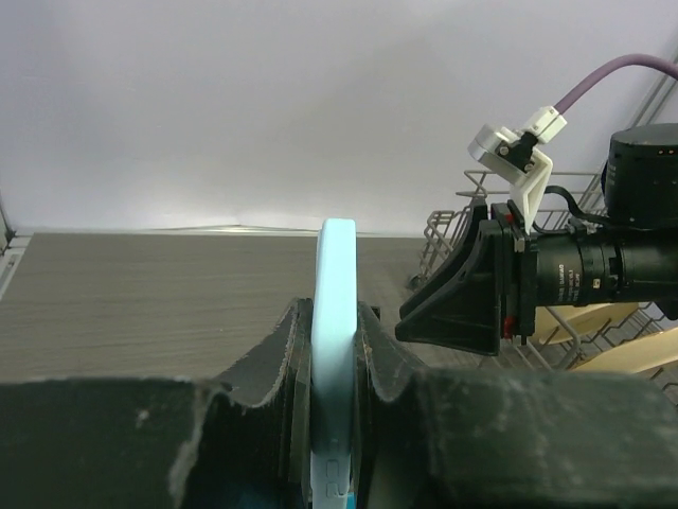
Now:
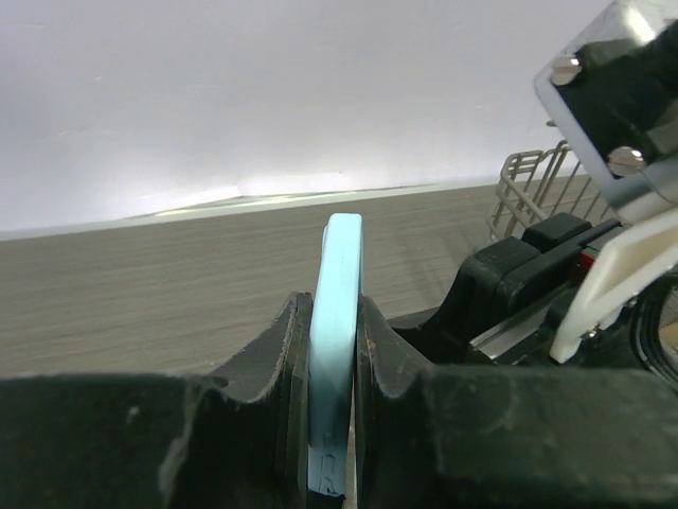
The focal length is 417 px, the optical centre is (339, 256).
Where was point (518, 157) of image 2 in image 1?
[439, 213]
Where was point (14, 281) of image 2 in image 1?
[64, 263]
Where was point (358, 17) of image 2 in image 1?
[342, 113]
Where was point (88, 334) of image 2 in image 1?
[126, 304]
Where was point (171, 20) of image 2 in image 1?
[219, 98]
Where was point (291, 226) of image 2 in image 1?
[277, 249]
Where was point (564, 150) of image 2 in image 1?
[467, 212]
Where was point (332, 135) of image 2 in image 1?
[313, 187]
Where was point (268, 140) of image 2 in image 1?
[267, 185]
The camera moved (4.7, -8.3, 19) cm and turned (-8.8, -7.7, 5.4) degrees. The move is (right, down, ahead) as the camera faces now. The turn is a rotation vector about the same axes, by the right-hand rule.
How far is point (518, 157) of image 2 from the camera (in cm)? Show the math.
In image 1: (439, 213)
Lens distortion: small
With the camera's turn undone = (439, 213) rotated by (8.8, 7.7, -5.4) degrees = (497, 131)
Parallax in y = 131 - 157 = -26 px
Pixels from centre = 131 - 256 = -125 px
Depth = (focal length * move down - pixels from centre * move ahead) / parallax = (417 * (-8.3) - (-125) * 19) / (-26) = (-3461.1 - (-2375)) / (-26) = -1086.1 / (-26) = 41.8 cm
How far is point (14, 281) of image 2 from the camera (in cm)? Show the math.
In image 1: (64, 263)
Lens distortion: small
With the camera's turn undone = (64, 263) rotated by (8.8, 7.7, -5.4) degrees = (136, 222)
Parallax in x = 136 - 14 = 122 px
Pixels from centre = 136 - 339 = -203 px
Depth = (focal length * move right - pixels from centre * move ahead) / parallax = (417 * 4.7 - (-203) * 19) / 122 = (1959.9 - (-3857)) / 122 = 5816.9 / 122 = 47.7 cm
